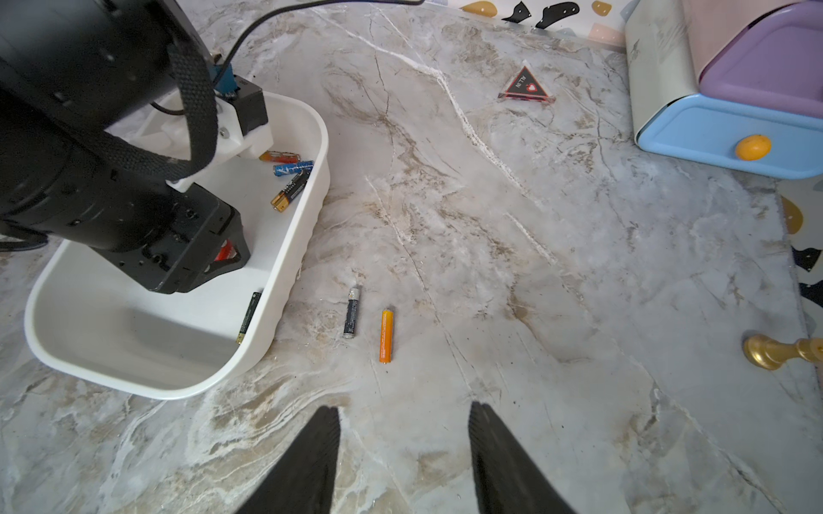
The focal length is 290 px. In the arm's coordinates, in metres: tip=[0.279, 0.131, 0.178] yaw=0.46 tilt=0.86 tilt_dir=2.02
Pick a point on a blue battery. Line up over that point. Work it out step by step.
Blue battery: pixel (281, 168)
Spot straight below the gripper: (404, 399)
Error right in the image ~ -0.135 m
Error up in the image ~ 0.207 m
Image right, in the arm's axes = (cos(yaw), sin(yaw)) = (cos(0.46), sin(0.46)) = (0.896, 0.444)
Image up, in the arm's axes = (-sin(yaw), cos(yaw)) = (-0.444, 0.896)
Move = error right * image right + error up * image up = -0.135 * (0.896, 0.444) + 0.207 * (-0.444, 0.896) = (-0.213, 0.126) m
Target = tip + move = (0.279, 0.131) + (-0.213, 0.126) = (0.066, 0.257) m
Length of the move = sqrt((-0.213)**2 + 0.126**2) = 0.247 m
Lined up before moving (within 0.02 m)? 0.247 >= 0.02, so no
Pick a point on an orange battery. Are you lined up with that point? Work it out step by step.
Orange battery: pixel (387, 327)
Spot straight below the gripper: (404, 399)
Error right in the image ~ -0.016 m
Error up in the image ~ 0.055 m
Image right, in the arm's axes = (cos(yaw), sin(yaw)) = (cos(0.46), sin(0.46)) = (0.896, 0.444)
Image up, in the arm's axes = (-sin(yaw), cos(yaw)) = (-0.444, 0.896)
Move = error right * image right + error up * image up = -0.016 * (0.896, 0.444) + 0.055 * (-0.444, 0.896) = (-0.039, 0.042) m
Target = tip + move = (0.279, 0.131) + (-0.039, 0.042) = (0.240, 0.173) m
Length of the move = sqrt((-0.039)**2 + 0.042**2) = 0.057 m
Lined up (within 0.02 m)? 0.057 >= 0.02, so no
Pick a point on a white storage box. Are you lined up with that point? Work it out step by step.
White storage box: pixel (152, 345)
Spot straight below the gripper: (404, 399)
Error right in the image ~ -0.224 m
Error up in the image ~ 0.037 m
Image right, in the arm's axes = (cos(yaw), sin(yaw)) = (cos(0.46), sin(0.46)) = (0.896, 0.444)
Image up, in the arm's axes = (-sin(yaw), cos(yaw)) = (-0.444, 0.896)
Move = error right * image right + error up * image up = -0.224 * (0.896, 0.444) + 0.037 * (-0.444, 0.896) = (-0.217, -0.066) m
Target = tip + move = (0.279, 0.131) + (-0.217, -0.066) = (0.062, 0.065) m
Length of the move = sqrt((-0.217)**2 + (-0.066)**2) = 0.227 m
Lined up (within 0.02 m)? 0.227 >= 0.02, so no
